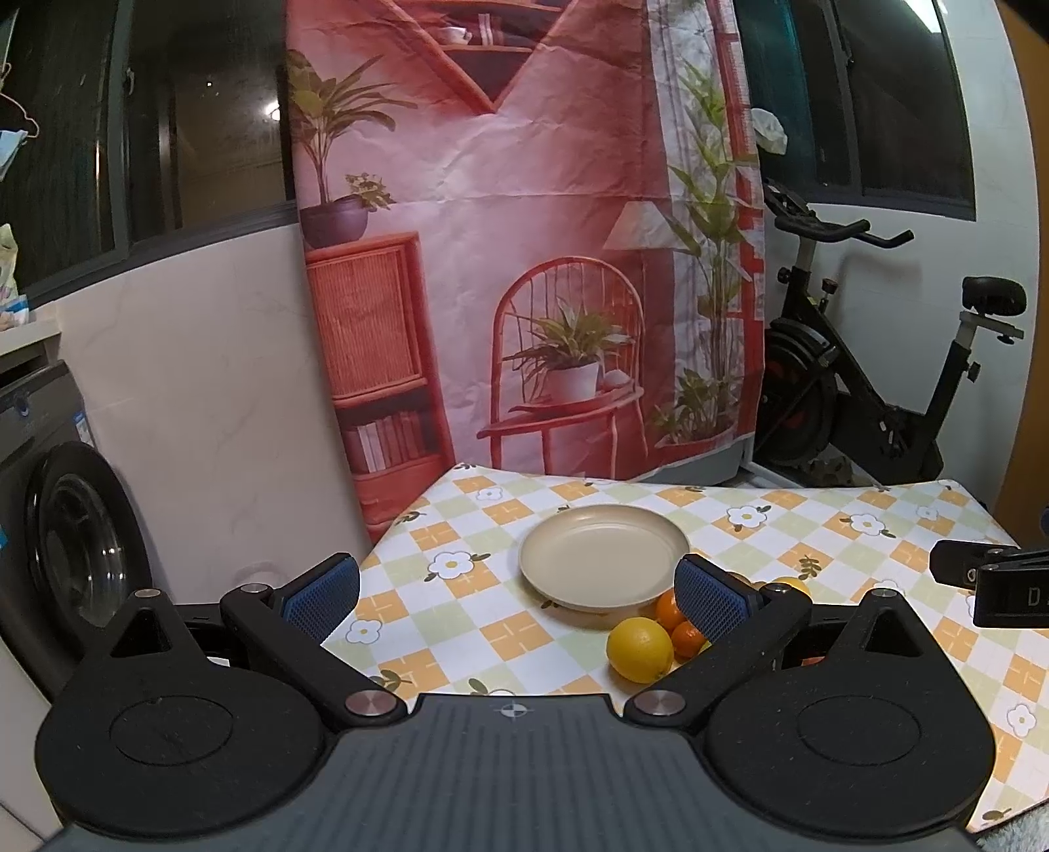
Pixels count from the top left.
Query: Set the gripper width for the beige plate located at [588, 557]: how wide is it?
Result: 196 mm.
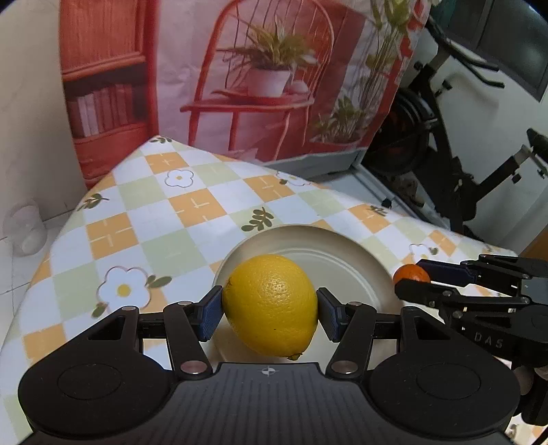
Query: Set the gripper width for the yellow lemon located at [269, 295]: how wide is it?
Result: 51 mm.
